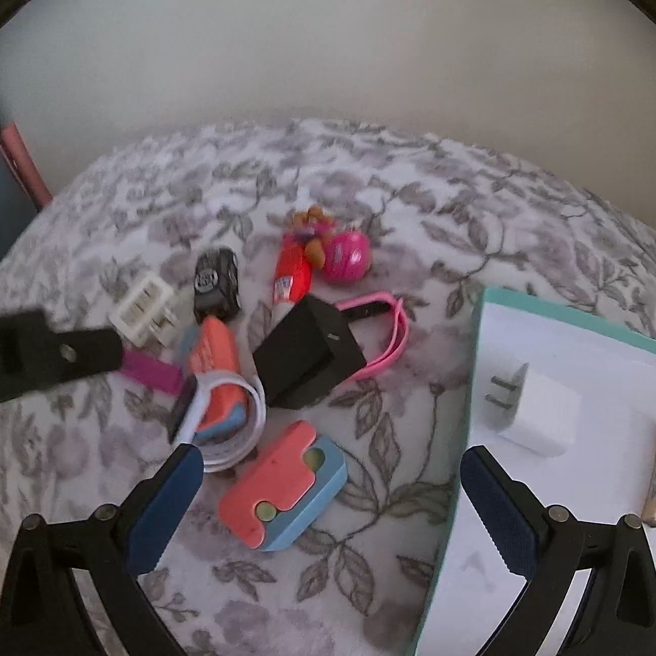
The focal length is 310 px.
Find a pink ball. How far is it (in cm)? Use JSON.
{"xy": [347, 251], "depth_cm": 18.8}
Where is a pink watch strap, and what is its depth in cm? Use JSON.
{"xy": [380, 302], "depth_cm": 18.6}
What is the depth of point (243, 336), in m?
0.20
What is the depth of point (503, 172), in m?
0.28
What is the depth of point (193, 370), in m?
0.17
